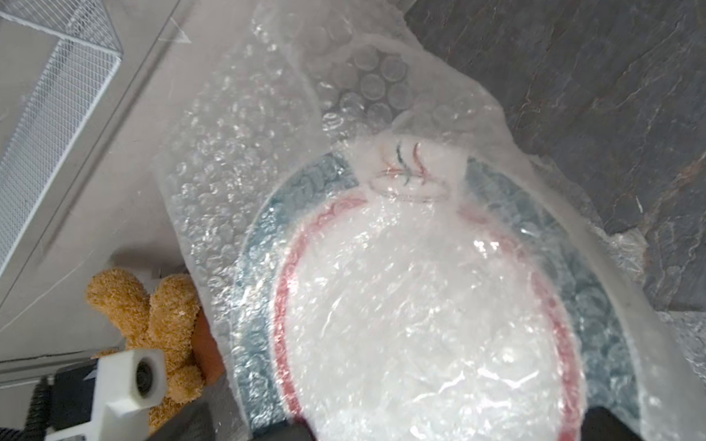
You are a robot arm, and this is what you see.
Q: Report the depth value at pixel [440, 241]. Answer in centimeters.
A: 16.2 centimeters
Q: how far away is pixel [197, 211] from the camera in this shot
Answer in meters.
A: 0.244 meters
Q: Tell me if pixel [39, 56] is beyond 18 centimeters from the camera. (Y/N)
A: Y
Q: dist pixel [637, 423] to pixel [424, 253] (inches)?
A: 3.7 inches
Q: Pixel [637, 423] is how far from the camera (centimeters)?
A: 11.6 centimeters
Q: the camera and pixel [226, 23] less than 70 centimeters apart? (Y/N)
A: Y
